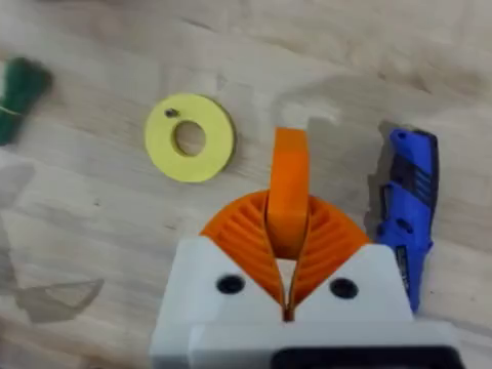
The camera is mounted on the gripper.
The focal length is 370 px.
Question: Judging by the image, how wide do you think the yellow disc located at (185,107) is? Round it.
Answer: 4 inches.

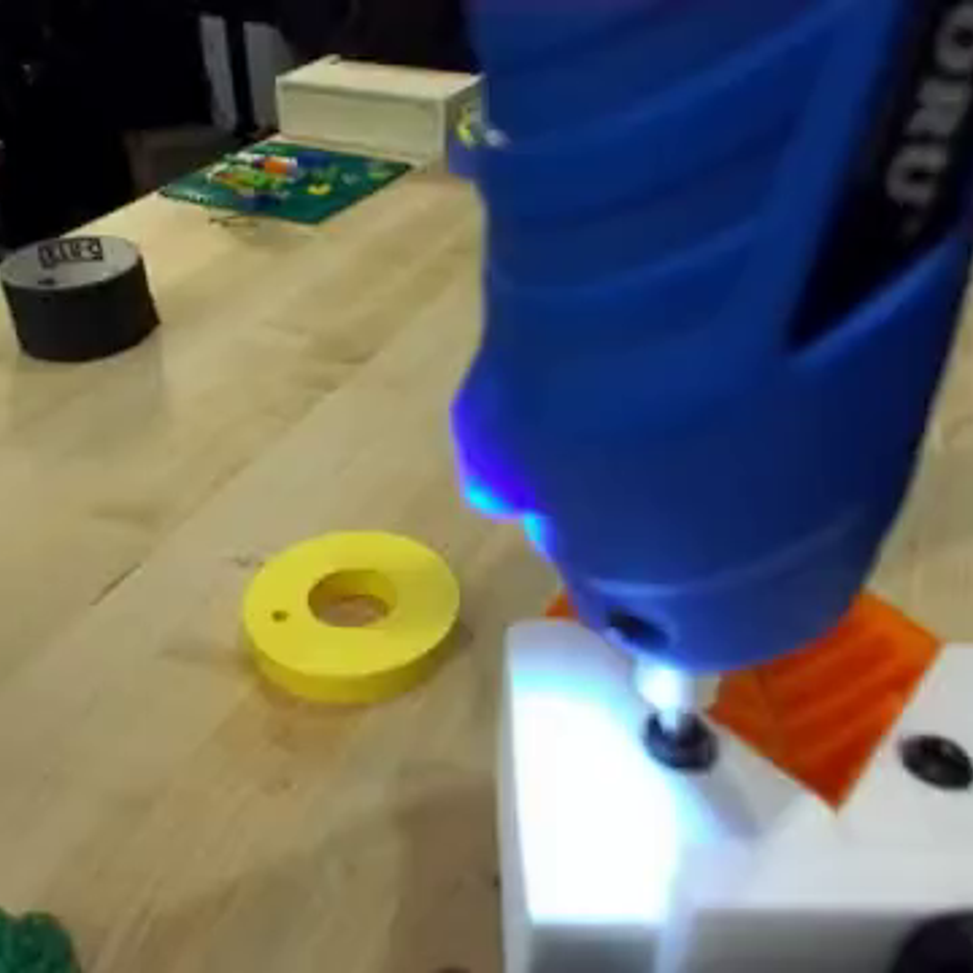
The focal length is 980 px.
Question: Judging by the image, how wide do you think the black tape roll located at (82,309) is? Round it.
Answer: 3 inches.

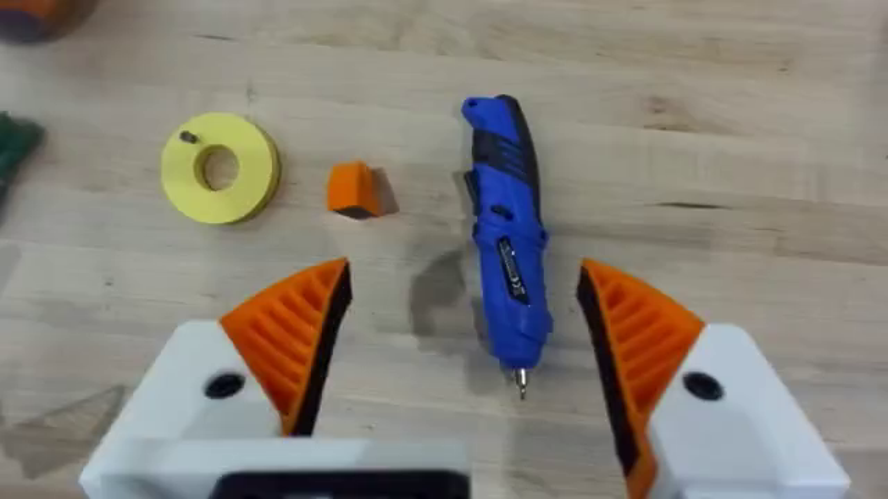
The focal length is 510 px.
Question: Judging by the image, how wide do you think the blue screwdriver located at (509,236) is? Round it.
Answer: 2 inches.

